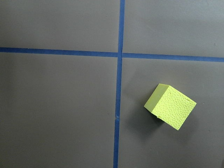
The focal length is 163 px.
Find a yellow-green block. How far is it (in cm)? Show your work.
Location: (170, 105)
Endpoints: (152, 93), (187, 117)
Span in the image = √((187 - 152)² + (117 - 93)²) = 42 px
Real span ≈ 7.9 cm
Distance from the camera = focal length × real span / span in the image = 163 × 7.9 / 42 = 30.7 cm
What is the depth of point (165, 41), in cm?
34.7
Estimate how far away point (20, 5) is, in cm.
32.8
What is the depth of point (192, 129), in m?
0.361
